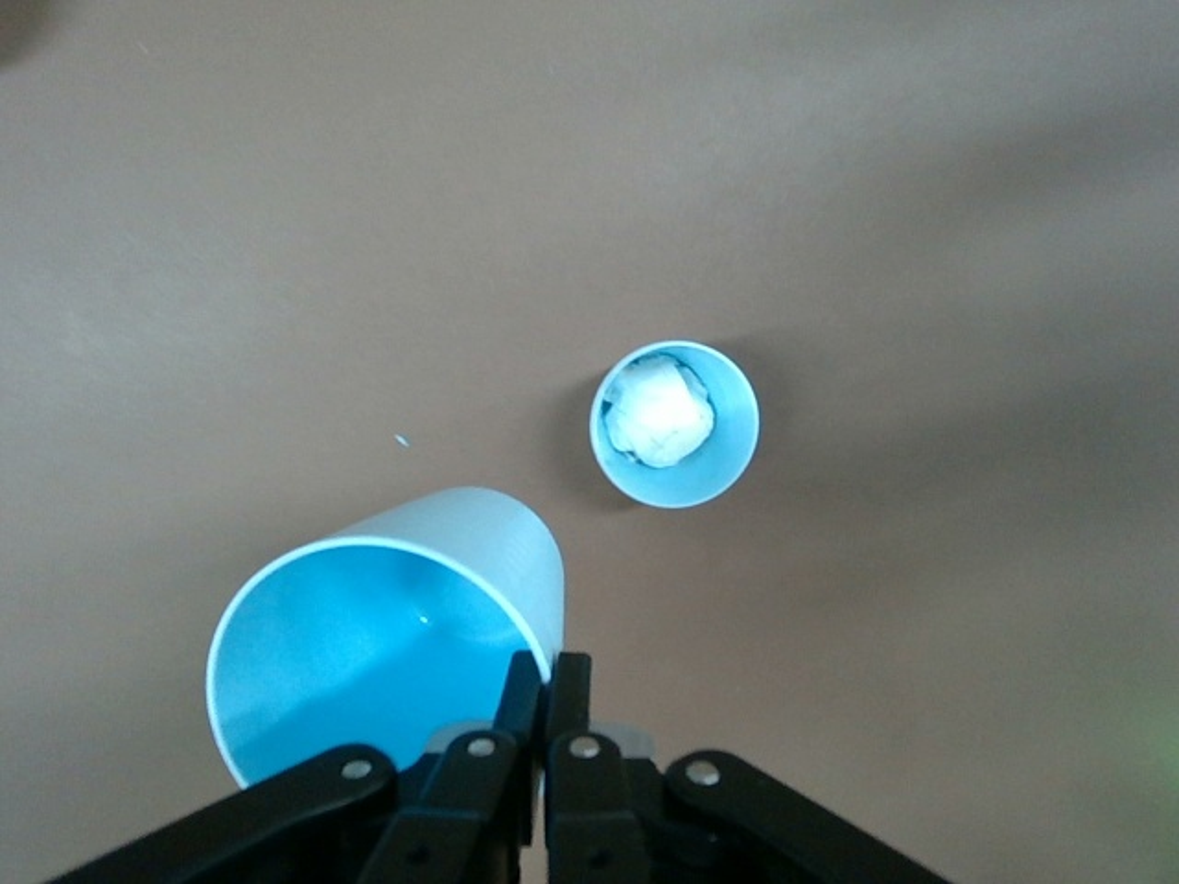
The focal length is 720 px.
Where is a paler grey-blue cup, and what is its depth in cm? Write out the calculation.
Position in the image: (734, 428)
Opposite edges: (592, 417), (756, 431)
Span in pixels = √((756 − 592)² + (431 − 417)²) = 165 px
Real span ≈ 8.5 cm
Depth = focal length × real span ÷ span in pixels = 720 × 8.5 ÷ 165 = 37.1 cm
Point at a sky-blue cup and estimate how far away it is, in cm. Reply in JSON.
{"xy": [378, 645], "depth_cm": 20.5}
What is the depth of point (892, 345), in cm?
40.3
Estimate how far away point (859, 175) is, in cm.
38.5
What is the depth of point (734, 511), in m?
0.42
